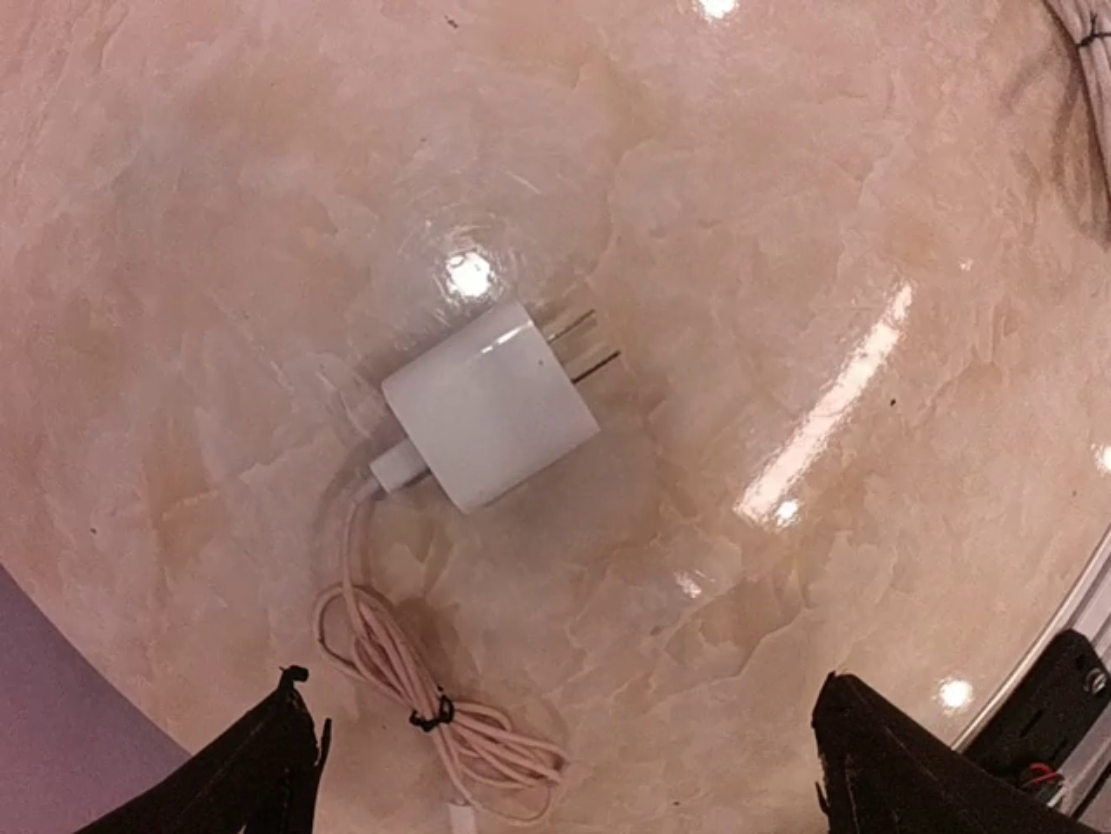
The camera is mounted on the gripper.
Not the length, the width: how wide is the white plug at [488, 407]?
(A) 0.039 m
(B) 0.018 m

(A) 0.039 m

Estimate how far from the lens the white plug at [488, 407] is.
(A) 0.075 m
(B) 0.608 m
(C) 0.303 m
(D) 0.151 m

(D) 0.151 m

